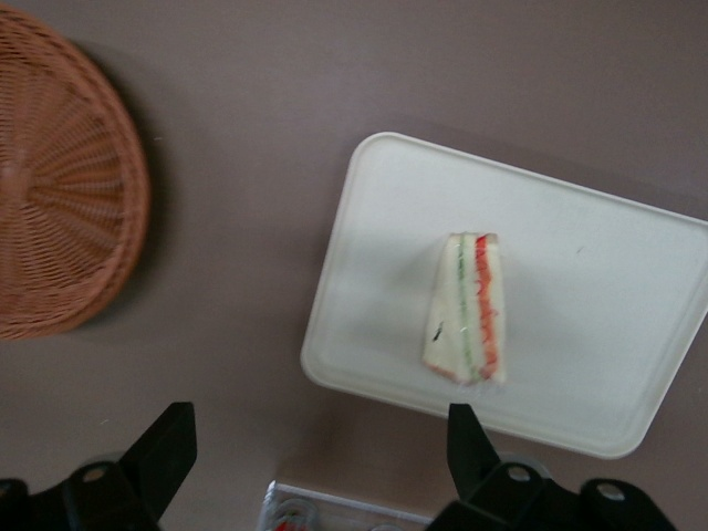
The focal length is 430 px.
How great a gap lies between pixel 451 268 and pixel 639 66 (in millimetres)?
243

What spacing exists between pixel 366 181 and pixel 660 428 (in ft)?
1.357

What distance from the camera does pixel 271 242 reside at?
433mm

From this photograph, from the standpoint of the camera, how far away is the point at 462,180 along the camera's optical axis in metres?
0.408

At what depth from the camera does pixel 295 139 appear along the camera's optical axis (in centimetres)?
40.8

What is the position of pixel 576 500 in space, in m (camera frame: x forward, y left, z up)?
(0.099, -0.051, -0.054)

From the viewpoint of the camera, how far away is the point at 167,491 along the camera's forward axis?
12.7 cm

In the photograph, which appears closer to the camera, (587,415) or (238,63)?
(238,63)

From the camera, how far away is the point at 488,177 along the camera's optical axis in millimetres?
406

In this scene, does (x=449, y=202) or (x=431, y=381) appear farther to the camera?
(x=431, y=381)

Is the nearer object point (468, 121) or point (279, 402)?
point (468, 121)

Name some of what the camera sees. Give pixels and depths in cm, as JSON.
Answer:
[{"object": "tray", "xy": [597, 287], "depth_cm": 42.7}]

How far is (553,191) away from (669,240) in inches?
4.93

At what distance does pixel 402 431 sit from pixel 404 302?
0.501ft

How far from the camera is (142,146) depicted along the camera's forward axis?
0.412 m

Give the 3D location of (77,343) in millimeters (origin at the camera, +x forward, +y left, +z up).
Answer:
(468, 307, -79)

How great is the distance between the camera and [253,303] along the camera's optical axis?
449mm

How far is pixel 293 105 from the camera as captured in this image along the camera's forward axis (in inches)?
15.76
